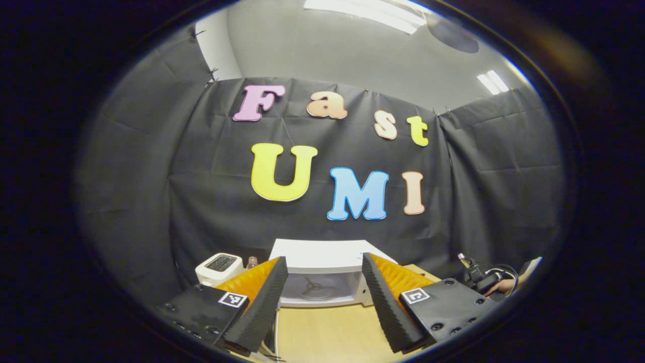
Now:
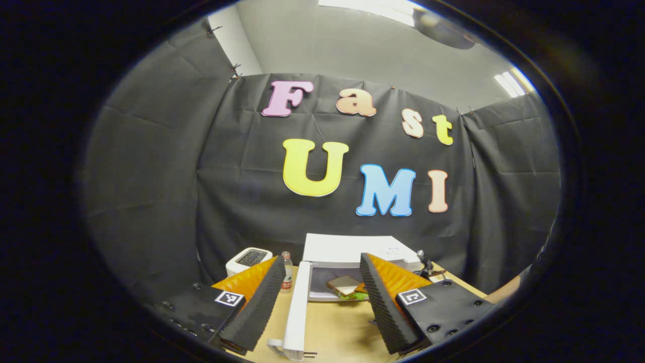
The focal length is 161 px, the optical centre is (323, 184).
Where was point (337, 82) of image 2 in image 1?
[310, 85]
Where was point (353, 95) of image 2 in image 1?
[325, 97]
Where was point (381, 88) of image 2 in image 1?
[354, 90]
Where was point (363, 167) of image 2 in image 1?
[332, 171]
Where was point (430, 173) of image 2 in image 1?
[404, 175]
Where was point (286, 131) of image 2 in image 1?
[256, 136]
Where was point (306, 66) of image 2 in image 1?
[284, 71]
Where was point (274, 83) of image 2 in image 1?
[247, 88]
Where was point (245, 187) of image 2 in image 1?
[215, 193]
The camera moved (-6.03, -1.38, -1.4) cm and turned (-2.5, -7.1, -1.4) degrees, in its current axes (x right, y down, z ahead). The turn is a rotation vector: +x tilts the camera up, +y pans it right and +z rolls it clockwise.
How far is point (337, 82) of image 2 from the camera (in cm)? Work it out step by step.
In image 1: (310, 85)
Lens distortion: too large to triangulate
Estimated depth ≈ 93.0 cm
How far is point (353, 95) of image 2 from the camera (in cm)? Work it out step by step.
In image 1: (325, 97)
Lens distortion: too large to triangulate
Estimated depth ≈ 93.7 cm
